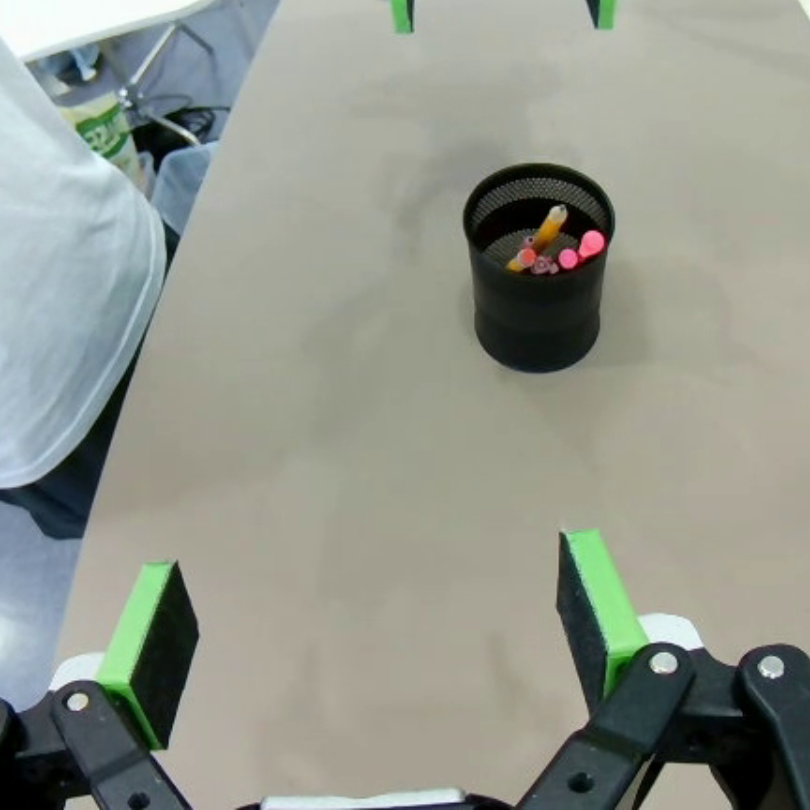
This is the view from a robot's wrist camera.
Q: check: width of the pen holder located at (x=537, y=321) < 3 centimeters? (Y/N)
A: N
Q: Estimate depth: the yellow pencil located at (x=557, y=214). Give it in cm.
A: Approximately 36.4 centimeters
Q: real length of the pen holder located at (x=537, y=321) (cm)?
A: Approximately 12.5 centimeters
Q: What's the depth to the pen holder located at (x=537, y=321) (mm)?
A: Approximately 371 millimeters
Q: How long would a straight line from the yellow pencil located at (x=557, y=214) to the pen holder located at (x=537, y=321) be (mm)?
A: Approximately 62 millimeters
